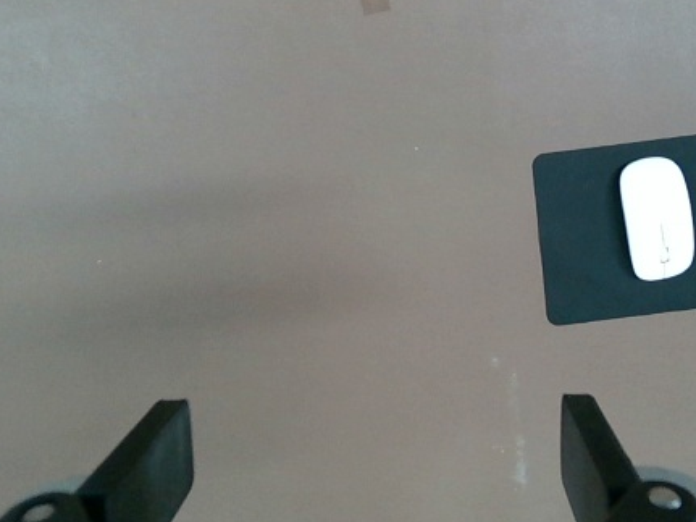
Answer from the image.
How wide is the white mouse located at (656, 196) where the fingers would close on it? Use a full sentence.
In reality, the white mouse located at (656, 196) is 5.8 cm wide.
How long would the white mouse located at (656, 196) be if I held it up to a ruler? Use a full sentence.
The estimated length of the white mouse located at (656, 196) is 10.9 cm.
